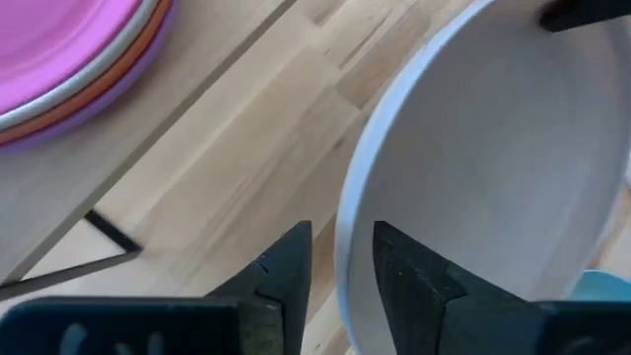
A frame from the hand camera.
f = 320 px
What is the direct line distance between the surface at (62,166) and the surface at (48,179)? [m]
0.008 m or so.
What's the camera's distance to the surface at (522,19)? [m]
Roughly 0.123 m from the viewpoint.
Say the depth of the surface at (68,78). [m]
I'd estimate 0.113 m.
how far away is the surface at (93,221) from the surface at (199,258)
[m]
It comes to 0.097 m.
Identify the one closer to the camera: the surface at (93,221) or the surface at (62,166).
Going with the surface at (62,166).
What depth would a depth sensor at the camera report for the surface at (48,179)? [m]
The surface at (48,179) sits about 0.146 m away.
